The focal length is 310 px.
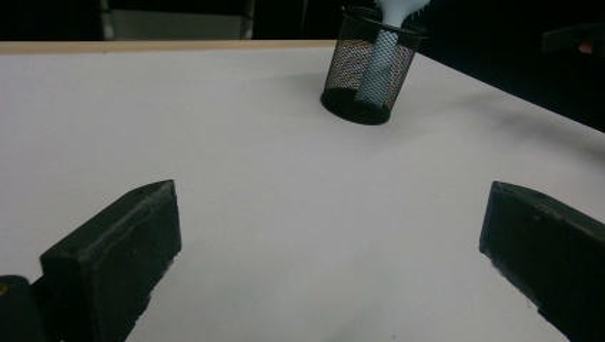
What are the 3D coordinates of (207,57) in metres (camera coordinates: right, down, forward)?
(-0.118, -0.141, 0.382)

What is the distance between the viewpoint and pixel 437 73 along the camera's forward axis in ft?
1.87

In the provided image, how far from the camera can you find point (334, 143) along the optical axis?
0.29 metres

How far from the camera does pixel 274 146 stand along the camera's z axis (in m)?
0.26

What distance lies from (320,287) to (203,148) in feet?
0.45

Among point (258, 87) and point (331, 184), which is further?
point (258, 87)

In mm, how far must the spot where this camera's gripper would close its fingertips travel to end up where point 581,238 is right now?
70

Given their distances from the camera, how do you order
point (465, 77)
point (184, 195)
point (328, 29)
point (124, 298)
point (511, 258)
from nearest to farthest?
1. point (124, 298)
2. point (511, 258)
3. point (184, 195)
4. point (465, 77)
5. point (328, 29)

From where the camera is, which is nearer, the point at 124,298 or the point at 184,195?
the point at 124,298

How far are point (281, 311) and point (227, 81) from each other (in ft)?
0.87

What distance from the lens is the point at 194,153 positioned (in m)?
0.23

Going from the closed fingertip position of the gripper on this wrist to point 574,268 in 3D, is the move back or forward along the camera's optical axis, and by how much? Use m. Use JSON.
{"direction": "back", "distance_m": 0.046}

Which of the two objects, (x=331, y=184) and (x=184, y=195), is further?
(x=331, y=184)

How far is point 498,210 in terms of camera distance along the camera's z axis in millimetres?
85

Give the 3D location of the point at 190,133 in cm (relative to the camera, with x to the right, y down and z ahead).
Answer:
(-9.1, -3.1, 25.1)

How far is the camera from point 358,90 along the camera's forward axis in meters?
0.31

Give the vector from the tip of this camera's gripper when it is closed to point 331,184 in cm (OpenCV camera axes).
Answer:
(1.3, 0.3, 12.5)

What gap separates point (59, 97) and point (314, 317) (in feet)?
0.85

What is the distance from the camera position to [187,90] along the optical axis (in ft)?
1.00

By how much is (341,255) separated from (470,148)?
24.5 centimetres

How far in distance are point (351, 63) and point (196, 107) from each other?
155 mm

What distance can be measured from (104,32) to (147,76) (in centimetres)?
140.8

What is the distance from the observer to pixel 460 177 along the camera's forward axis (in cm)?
29.3

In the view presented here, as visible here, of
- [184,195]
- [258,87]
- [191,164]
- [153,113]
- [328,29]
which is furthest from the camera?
[328,29]

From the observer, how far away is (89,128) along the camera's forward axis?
22.6 cm

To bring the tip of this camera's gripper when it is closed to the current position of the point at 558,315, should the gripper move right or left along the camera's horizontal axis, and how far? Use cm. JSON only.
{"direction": "right", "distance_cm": 4.9}

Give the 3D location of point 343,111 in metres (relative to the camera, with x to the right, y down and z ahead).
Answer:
(0.043, -0.063, 0.330)
